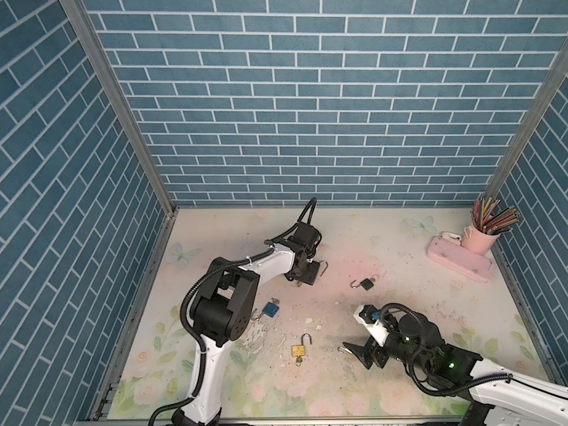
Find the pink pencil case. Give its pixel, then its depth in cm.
(453, 255), 107.6 cm
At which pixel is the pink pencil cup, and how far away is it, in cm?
(482, 244), 105.8 cm
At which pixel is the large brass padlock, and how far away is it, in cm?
(297, 350), 88.6 cm
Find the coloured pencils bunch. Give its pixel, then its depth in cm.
(487, 215), 106.0 cm
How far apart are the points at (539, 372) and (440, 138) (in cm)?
72.1
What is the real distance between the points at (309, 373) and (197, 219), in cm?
69.0
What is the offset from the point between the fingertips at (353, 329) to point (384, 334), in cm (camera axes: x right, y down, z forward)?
5.6, -1.4, -9.3
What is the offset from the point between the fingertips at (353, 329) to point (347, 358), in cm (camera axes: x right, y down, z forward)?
-0.8, 9.8, 7.5
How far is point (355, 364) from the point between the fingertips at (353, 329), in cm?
13.1
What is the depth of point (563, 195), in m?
0.876
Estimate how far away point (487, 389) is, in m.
0.551
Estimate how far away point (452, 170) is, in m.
1.147
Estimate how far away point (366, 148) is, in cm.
107.9
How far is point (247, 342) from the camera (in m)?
0.907
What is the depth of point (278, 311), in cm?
96.1
